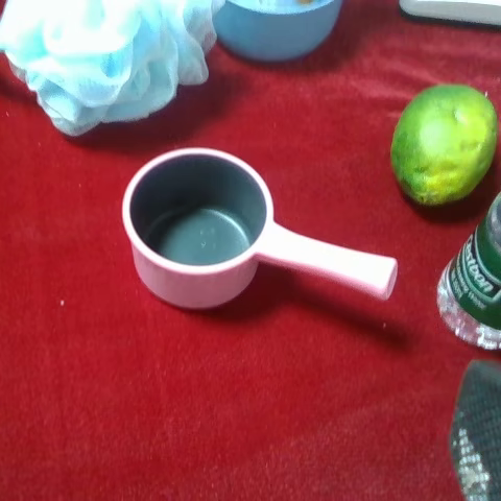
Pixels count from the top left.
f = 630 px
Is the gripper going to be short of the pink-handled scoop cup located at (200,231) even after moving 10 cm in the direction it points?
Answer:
Yes
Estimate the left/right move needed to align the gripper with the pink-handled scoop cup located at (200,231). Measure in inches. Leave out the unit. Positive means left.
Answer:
-0.7
